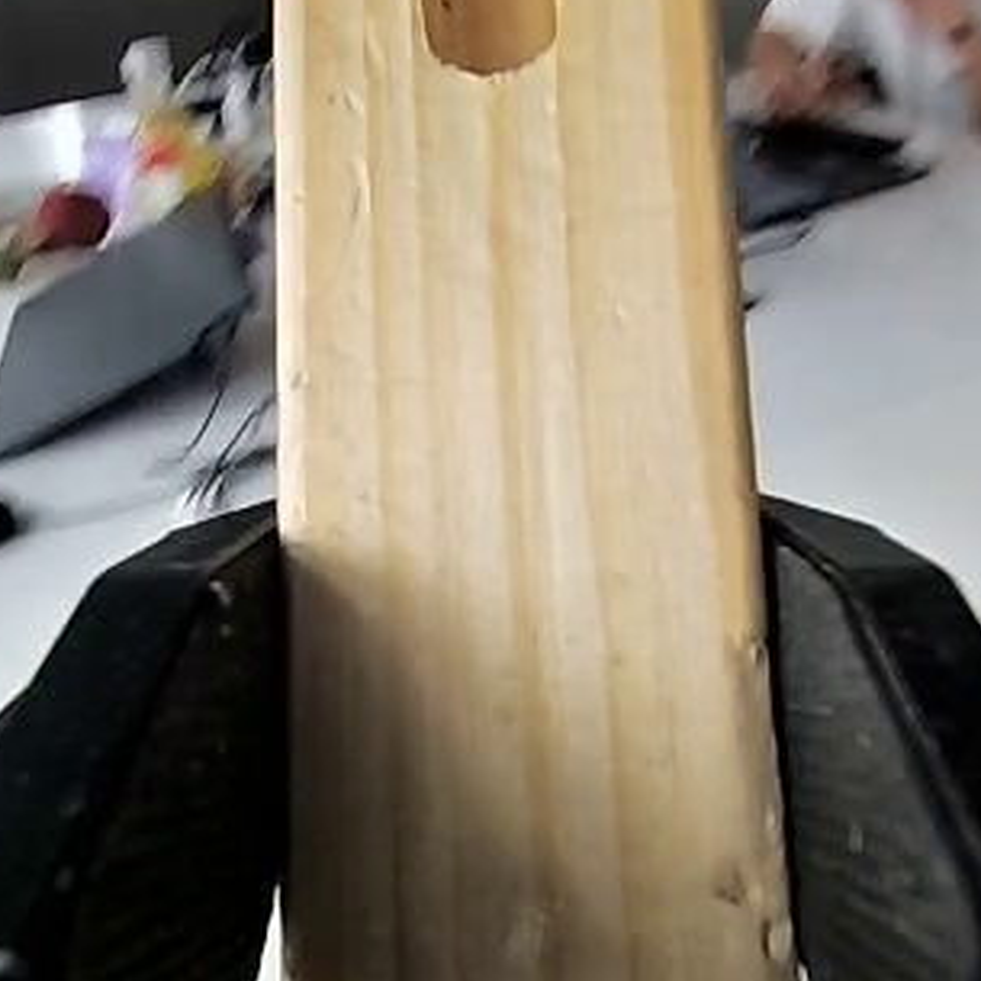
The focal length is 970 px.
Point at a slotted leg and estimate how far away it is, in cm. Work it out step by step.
Position in the image: (516, 426)
Endpoints: (281, 395), (744, 389)
Apparent span = sqrt((744 - 281)^2 + (395 - 389)^2) = 463 px
Actual span: about 4.1 cm
Depth = focal length * actual span / apparent span = 970 * 4.1 / 463 = 8.6 cm
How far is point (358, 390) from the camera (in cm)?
8.7
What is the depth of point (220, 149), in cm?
122.5
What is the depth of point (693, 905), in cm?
7.6
